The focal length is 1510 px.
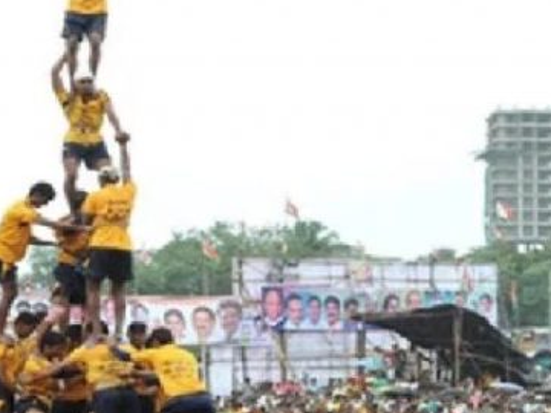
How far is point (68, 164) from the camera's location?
15313mm

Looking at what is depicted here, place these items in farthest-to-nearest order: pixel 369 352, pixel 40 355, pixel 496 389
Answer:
pixel 369 352 > pixel 496 389 > pixel 40 355

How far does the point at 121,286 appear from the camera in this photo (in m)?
14.1

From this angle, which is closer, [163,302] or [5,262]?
[5,262]

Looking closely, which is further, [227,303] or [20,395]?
[227,303]

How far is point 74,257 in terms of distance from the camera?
47.6 ft

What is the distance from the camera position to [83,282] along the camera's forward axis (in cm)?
1453

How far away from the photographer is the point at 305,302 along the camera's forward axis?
5072 cm

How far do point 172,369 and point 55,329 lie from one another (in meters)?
1.68

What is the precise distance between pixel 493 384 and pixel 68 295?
28418 millimetres

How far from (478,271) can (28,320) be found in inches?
1656

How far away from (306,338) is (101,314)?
36.6m

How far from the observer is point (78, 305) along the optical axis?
14721 millimetres

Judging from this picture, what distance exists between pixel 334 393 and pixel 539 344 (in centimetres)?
3437

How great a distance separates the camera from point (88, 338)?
45.3ft

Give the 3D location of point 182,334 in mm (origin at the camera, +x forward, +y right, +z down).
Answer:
(42948, -2598, 3618)

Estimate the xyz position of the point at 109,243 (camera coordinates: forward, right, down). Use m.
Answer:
(13.60, -1.46, 0.34)

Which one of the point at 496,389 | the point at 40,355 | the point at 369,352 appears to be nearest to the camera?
the point at 40,355

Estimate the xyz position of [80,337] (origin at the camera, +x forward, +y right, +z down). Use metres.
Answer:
(14.29, -1.81, 1.23)

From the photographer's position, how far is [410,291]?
5365cm

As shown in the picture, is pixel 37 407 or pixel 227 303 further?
pixel 227 303

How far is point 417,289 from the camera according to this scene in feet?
177

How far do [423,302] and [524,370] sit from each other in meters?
9.15
